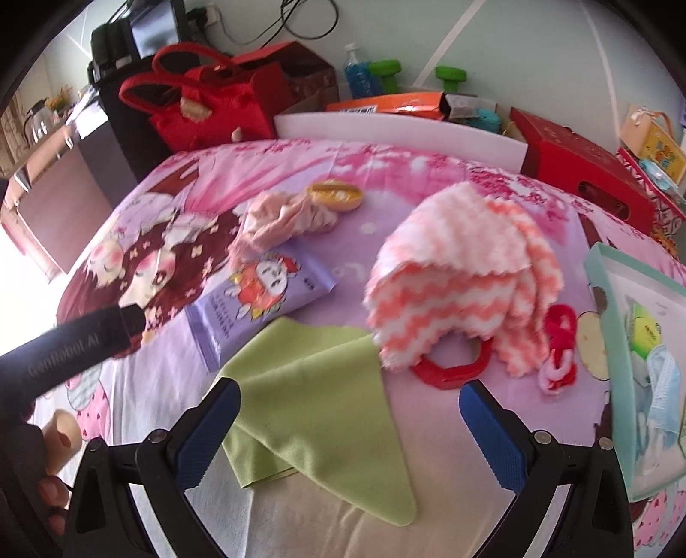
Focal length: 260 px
Operator: In this picture, how far from the camera is point <355, 420> (cm)? A rough figure will do.
Robot: About 13 centimeters.
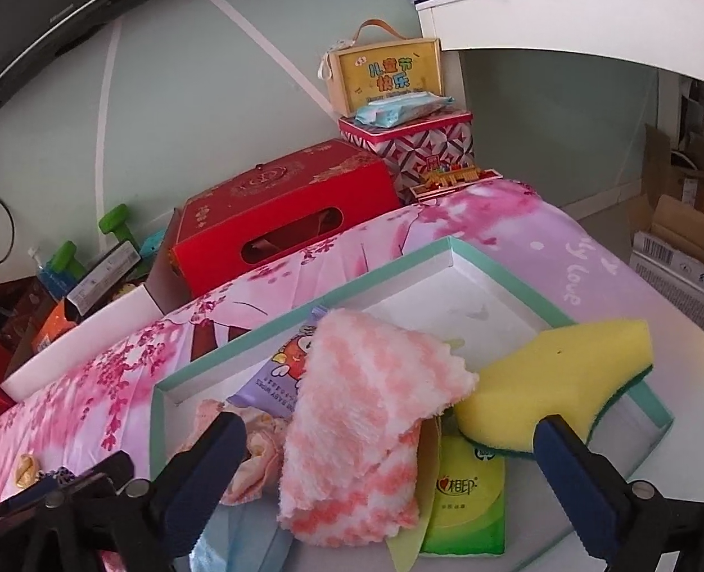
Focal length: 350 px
Operator: In this picture, how far from the camera is point <517, 250> (cm)? A rough figure will do.
Robot: About 30 centimeters.
